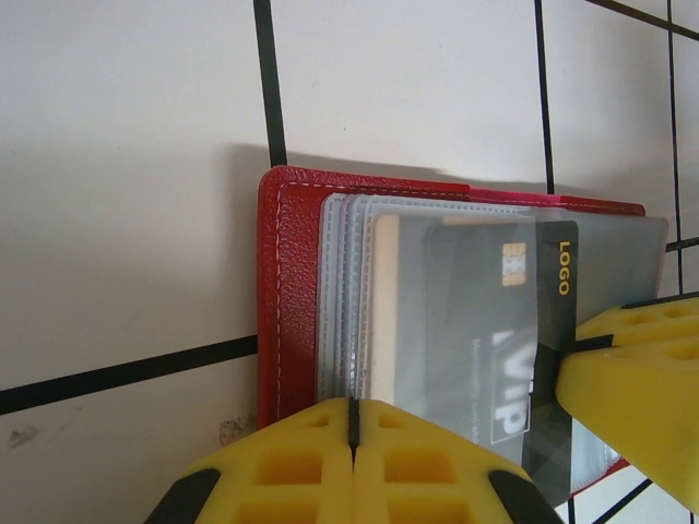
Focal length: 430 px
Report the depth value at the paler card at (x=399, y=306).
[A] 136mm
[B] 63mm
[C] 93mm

C

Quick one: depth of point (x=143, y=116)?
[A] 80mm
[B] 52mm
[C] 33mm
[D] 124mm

A

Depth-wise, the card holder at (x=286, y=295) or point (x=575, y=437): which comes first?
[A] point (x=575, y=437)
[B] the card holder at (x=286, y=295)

B

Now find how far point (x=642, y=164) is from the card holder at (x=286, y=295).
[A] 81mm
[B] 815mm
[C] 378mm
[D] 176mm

D

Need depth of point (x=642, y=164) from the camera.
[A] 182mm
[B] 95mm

A

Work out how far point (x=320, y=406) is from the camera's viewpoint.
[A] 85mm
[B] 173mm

A

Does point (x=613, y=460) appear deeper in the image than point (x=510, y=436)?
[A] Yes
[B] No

A

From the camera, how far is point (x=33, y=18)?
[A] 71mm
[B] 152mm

A

